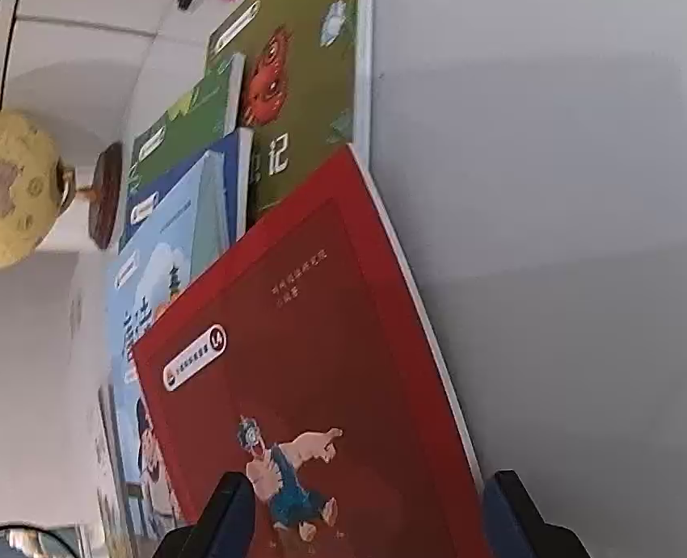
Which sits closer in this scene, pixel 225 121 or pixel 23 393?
pixel 225 121

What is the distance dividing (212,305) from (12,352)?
5.958 feet

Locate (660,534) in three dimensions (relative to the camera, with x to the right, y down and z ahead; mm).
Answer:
(65, 50, 76)

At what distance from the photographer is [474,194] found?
0.127m

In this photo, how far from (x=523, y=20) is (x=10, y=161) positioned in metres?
0.509

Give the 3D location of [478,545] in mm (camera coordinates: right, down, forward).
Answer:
(34, 67, 110)

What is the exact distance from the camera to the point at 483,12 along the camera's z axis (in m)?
0.128

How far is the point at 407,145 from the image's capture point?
14.9 cm

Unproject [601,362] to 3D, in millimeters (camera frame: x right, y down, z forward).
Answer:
(55, 17, 95)

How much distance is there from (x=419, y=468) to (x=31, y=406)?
1847 mm

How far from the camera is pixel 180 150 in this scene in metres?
0.274

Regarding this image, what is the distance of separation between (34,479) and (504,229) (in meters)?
1.853

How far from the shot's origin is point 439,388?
12.4cm

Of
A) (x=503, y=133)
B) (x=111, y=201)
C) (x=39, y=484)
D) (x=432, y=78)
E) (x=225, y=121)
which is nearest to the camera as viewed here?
(x=503, y=133)

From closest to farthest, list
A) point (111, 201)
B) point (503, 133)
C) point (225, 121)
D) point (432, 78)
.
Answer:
point (503, 133) < point (432, 78) < point (225, 121) < point (111, 201)

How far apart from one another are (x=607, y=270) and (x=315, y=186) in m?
0.095

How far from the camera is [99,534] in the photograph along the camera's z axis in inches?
26.65

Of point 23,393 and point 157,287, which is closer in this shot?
point 157,287

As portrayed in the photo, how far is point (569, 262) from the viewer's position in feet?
0.339

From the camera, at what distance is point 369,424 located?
5.48 inches

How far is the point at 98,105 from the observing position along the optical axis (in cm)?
55.1

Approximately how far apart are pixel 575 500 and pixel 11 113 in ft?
2.018
